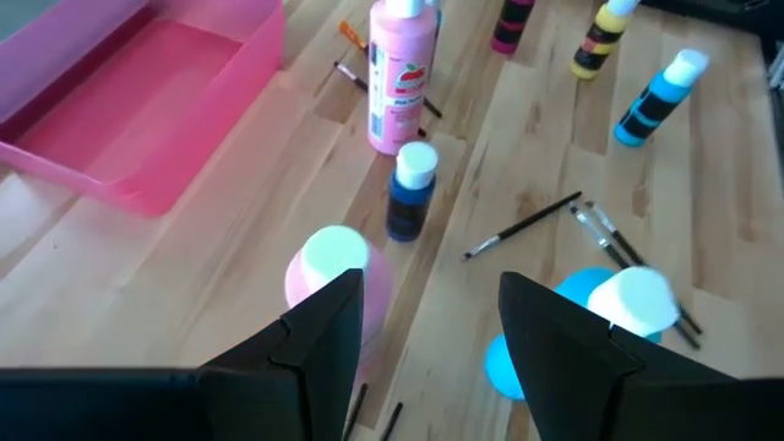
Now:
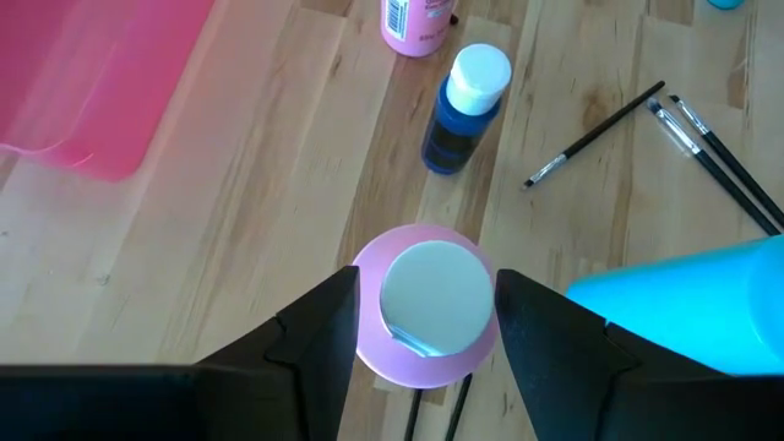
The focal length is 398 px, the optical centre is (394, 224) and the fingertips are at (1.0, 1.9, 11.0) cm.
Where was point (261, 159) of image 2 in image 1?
[261, 217]
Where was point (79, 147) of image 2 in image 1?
[132, 185]
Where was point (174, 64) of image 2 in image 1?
[211, 142]
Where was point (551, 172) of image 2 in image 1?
[487, 248]
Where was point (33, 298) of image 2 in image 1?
[59, 299]
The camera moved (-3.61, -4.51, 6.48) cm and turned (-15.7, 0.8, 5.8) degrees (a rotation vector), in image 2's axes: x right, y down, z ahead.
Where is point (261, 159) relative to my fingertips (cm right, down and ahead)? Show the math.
In image 1: (261, 217)
Lens distortion: small
Corrected for the turn = (261, 217) rotated by (15.7, -0.8, -5.8) degrees = (244, 119)
Parallax in y = 119 - 159 = -40 px
Pixels from centre = 119 - 224 = -105 px
Depth = (focal length × move down - pixels from centre × move ahead) / parallax = (398 × (-4.51) - (-105) × 6.48) / (-40) = (-1794.98 - (-680.4)) / (-40) = -1114.58 / (-40) = 27.9 cm
Right of the camera = (x - centre x) × depth / focal length = (261 - 394) × 27.9 / 398 = -9.3 cm
Down from the camera = (y - centre y) × depth / focal length = (159 - 224) × 27.9 / 398 = -4.6 cm
From the fingertips = (right, down, depth) - fingertips = (-9.3, -4.6, 27.9) - (1.0, 1.9, 11.0) = (-10.3, -6.5, 16.9) cm
If I closed now, would that point be between the fingertips? no
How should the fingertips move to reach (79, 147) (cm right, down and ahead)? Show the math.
In image 1: (132, 185)
Lens distortion: small
Corrected for the turn = (132, 185) rotated by (15.7, -0.8, -5.8) degrees = (100, 98)
Parallax in y = 98 - 147 = -49 px
Pixels from centre = 98 - 224 = -126 px
Depth = (focal length × move down - pixels from centre × move ahead) / parallax = (398 × (-4.51) - (-126) × 6.48) / (-49) = (-1794.98 - (-816.48)) / (-49) = -978.5 / (-49) = 20.0 cm
Right of the camera ≈ -16.1 cm
Down from the camera ≈ -3.9 cm
From the fingertips = (right, down, depth) - fingertips = (-16.1, -3.9, 20.0) - (1.0, 1.9, 11.0) = (-17.1, -5.8, 9.0) cm
If I closed now, would that point be between the fingertips? no
